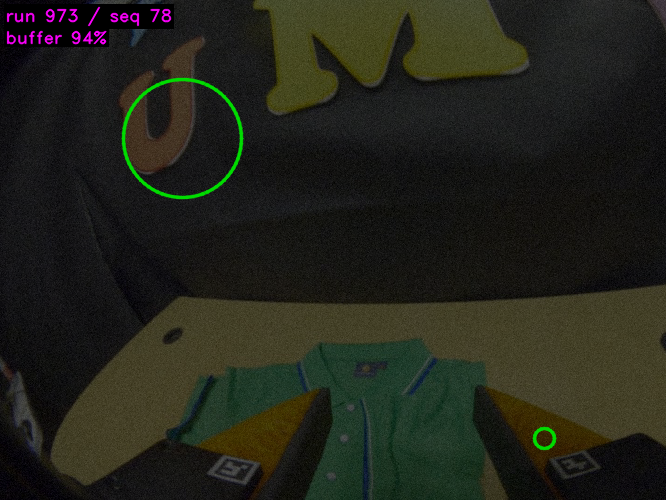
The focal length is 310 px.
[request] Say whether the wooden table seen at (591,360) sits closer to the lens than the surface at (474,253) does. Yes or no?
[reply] Yes
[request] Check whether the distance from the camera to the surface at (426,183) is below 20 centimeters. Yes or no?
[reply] No
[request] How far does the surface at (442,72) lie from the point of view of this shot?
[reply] Maybe 27.3 centimeters.
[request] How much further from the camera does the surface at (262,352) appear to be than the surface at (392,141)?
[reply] 9.5 centimeters behind.
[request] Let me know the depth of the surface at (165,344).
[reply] 51.0 centimeters from the camera.
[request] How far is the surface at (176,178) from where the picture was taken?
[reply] It's about 50.8 centimeters away.
